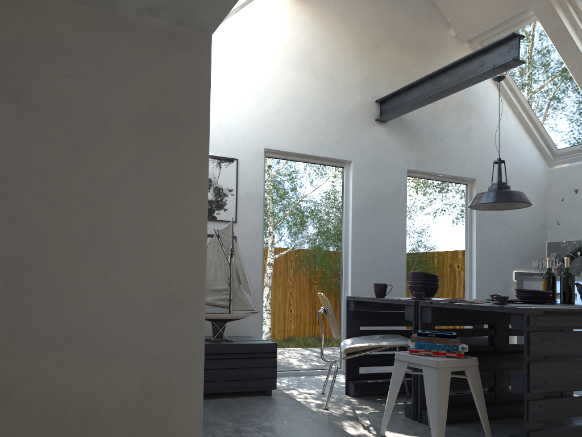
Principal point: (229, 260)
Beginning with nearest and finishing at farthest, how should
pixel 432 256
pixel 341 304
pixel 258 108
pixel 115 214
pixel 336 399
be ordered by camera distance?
pixel 115 214 → pixel 336 399 → pixel 258 108 → pixel 341 304 → pixel 432 256

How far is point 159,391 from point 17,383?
0.63 m

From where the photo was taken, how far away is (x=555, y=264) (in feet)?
19.4

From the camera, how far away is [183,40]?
8.09 ft

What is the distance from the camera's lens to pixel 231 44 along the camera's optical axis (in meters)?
4.53

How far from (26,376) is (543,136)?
6.30 metres

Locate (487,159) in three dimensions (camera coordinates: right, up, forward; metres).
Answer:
(2.97, 1.17, 5.70)

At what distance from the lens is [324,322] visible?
4.92 m

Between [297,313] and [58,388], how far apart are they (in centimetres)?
297

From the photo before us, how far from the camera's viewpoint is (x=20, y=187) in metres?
2.16

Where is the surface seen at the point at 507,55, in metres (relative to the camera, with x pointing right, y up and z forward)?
(2.13, 1.56, 3.78)

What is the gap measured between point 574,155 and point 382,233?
8.95 ft

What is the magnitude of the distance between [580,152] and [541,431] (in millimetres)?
4552

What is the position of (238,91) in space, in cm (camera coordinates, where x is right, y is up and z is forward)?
(10, 155, 454)

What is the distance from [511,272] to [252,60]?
382 cm

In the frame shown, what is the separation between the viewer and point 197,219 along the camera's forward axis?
2467 mm

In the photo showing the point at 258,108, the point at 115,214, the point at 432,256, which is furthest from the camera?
the point at 432,256

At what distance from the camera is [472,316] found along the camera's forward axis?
3.33 m

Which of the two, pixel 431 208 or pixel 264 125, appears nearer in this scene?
pixel 264 125

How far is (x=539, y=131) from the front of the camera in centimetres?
592

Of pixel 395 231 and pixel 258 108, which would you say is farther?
pixel 395 231

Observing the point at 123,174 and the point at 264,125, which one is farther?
the point at 264,125

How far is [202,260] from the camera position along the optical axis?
8.10 feet
